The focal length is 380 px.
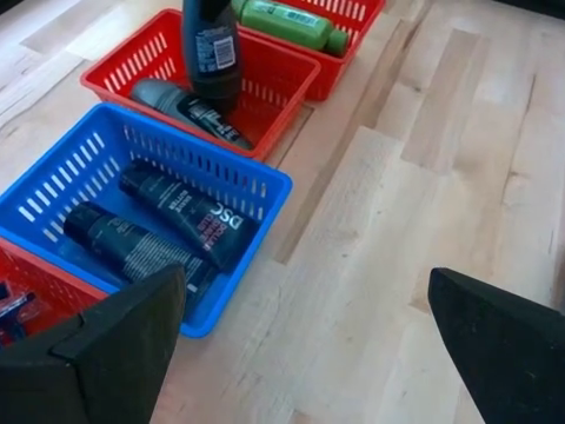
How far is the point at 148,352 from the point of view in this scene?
8.2cm

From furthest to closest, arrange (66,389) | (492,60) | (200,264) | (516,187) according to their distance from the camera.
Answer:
1. (492,60)
2. (516,187)
3. (200,264)
4. (66,389)

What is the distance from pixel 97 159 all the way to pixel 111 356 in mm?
243

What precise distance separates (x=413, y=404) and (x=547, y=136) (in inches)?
11.33

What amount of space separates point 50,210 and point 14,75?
193 millimetres

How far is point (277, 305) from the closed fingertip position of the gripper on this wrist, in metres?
0.151

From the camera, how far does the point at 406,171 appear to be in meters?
0.325

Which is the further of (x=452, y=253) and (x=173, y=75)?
(x=173, y=75)

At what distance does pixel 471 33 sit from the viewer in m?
0.446

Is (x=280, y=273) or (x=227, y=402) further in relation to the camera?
(x=280, y=273)

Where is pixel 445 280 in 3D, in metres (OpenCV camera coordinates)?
(0.043, 0.018, 0.100)

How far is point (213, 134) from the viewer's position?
0.286 m

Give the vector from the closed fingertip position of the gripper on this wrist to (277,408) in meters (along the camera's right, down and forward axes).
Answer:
(-0.011, 0.094, 0.111)

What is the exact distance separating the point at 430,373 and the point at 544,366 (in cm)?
19.1

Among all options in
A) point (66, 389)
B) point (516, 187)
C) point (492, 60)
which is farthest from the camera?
point (492, 60)

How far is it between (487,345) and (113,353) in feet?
0.253

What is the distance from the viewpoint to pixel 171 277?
0.095m

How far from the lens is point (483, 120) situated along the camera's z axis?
36.7 cm

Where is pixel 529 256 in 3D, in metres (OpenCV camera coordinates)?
(0.186, 0.033, 0.290)

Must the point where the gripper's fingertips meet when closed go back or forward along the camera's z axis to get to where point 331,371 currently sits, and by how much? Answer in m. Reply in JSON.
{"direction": "forward", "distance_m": 0.125}

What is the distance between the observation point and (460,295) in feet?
0.303

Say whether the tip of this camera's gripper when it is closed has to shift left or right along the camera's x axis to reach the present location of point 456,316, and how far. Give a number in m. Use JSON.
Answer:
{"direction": "right", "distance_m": 0.035}

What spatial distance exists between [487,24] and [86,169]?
1.549 feet

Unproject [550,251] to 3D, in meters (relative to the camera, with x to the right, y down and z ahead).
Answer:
(0.205, 0.030, 0.294)

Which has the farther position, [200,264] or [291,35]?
[291,35]

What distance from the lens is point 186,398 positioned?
0.220 meters

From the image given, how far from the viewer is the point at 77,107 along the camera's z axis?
0.339 meters
